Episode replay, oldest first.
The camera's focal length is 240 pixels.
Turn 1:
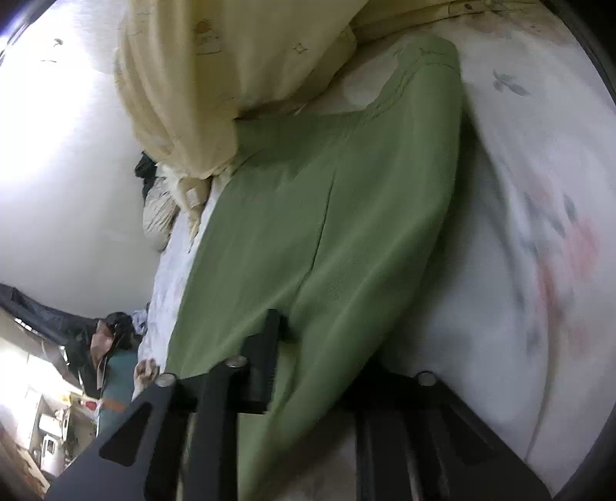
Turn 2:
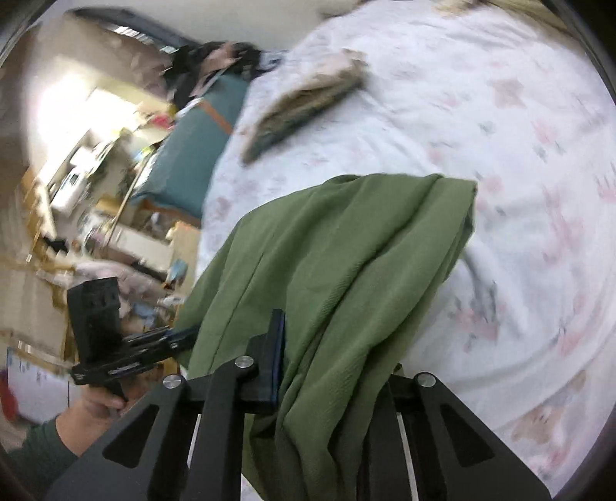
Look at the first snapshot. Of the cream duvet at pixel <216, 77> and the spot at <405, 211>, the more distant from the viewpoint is the cream duvet at pixel <216, 77>.
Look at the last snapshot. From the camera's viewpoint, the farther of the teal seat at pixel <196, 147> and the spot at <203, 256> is the teal seat at pixel <196, 147>.
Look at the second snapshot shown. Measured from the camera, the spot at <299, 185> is 38.2 cm away.
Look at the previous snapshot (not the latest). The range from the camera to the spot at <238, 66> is 12.7 cm.
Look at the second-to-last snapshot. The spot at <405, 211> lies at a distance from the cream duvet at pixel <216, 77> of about 16.5 cm.
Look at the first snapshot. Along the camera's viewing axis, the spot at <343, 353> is 7.0 cm out.
